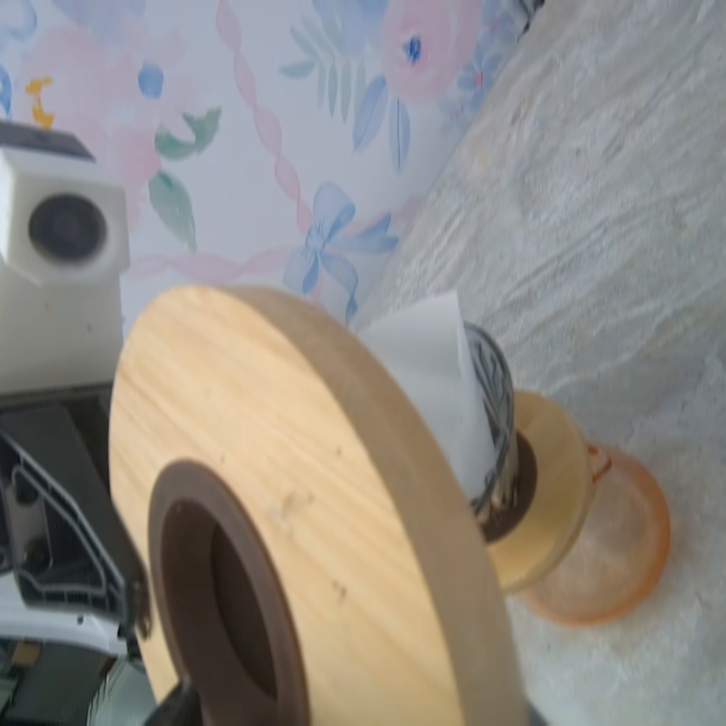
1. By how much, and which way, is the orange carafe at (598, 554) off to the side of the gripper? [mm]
155 mm to the right to line up with the orange carafe at (598, 554).
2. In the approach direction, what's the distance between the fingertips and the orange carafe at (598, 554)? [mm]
About 164 mm, forward only.
